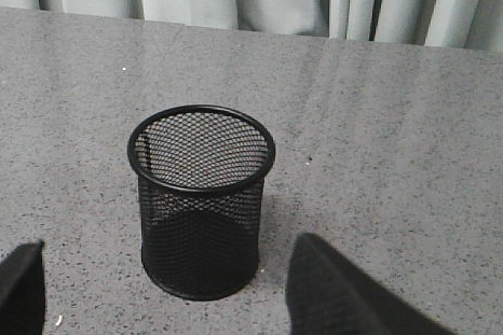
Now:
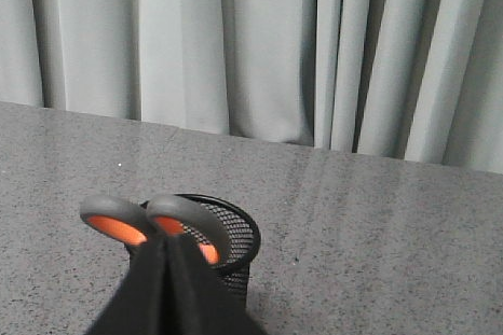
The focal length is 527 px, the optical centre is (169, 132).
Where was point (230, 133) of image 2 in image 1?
[239, 27]
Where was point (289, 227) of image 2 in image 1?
[303, 126]
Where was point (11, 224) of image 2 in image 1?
[15, 137]
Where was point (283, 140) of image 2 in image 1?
[295, 32]
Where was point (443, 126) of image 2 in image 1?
[468, 7]
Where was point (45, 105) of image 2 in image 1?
[41, 8]
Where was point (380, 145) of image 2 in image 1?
[399, 33]
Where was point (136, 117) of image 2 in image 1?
[138, 16]
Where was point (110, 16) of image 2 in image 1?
out of view
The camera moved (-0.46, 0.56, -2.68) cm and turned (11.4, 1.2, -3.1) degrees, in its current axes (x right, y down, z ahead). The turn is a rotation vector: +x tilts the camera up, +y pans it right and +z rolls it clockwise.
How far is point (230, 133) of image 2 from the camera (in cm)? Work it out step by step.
Same point in image 1: (239, 27)
Lens distortion: small
Corrected for the turn = (239, 27) rotated by (-11.4, -1.2, 3.1) degrees = (229, 137)
Shift in y = 137 - 133 = 4 px, too small to triangulate
Depth ≈ 77.0 cm
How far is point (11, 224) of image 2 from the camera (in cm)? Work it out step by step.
Same point in image 1: (15, 137)
Lens distortion: small
Corrected for the turn = (15, 137) rotated by (-11.4, -1.2, 3.1) degrees = (-3, 235)
Shift in x = -3 - 11 = -14 px
Pixels from centre = -3 - 169 = -172 px
Depth = (focal length × move right - pixels from centre × move ahead) / shift = (527 × (-0.46) - (-172) × (-2.68)) / (-14) = (-242.42 - 460.96) / (-14) = -703.38 / (-14) = 50.2 cm
